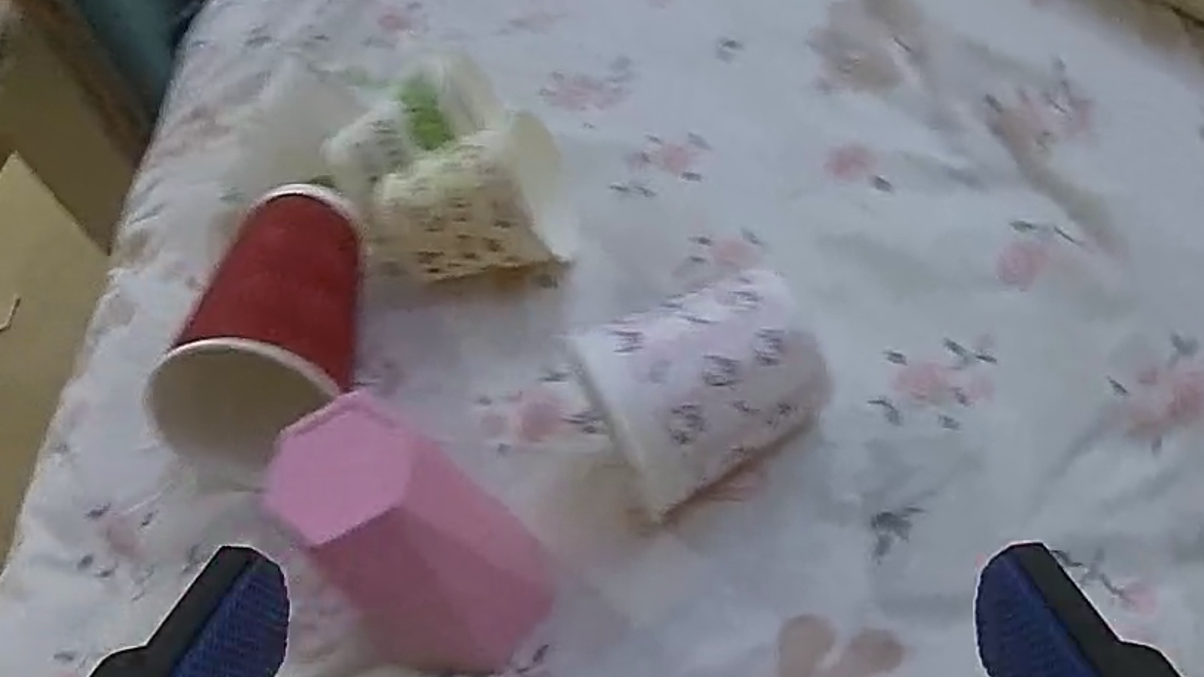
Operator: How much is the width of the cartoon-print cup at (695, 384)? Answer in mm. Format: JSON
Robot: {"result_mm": 72}
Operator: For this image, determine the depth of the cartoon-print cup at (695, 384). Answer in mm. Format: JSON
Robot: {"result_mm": 280}
